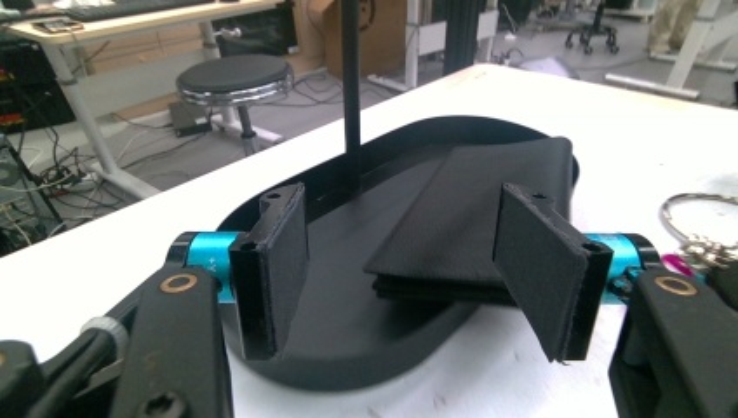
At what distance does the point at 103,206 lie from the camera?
1.380m

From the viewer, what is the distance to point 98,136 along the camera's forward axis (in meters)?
1.400

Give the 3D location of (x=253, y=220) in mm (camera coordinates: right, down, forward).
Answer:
(-78, 9, 259)

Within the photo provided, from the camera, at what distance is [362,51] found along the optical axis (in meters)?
2.433

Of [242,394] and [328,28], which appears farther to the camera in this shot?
[328,28]

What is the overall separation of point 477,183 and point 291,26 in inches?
102.89

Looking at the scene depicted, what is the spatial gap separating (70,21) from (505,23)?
3.508m

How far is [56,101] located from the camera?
193.2cm

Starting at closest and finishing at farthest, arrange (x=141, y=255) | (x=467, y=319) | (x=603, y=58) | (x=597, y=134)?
(x=467, y=319)
(x=141, y=255)
(x=597, y=134)
(x=603, y=58)

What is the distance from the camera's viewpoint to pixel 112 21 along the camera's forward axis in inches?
41.01

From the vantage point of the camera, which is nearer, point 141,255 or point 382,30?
point 141,255

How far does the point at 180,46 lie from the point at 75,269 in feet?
5.546

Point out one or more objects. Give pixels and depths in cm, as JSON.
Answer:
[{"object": "wallet", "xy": [486, 209], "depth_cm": 21.9}]

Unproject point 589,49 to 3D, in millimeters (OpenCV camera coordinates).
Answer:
(1768, -1259, 2981)

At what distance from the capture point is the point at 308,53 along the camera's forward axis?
259.1cm

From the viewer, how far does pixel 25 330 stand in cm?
21.4

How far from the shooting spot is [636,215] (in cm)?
28.1

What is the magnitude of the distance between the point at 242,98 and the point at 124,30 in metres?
0.415
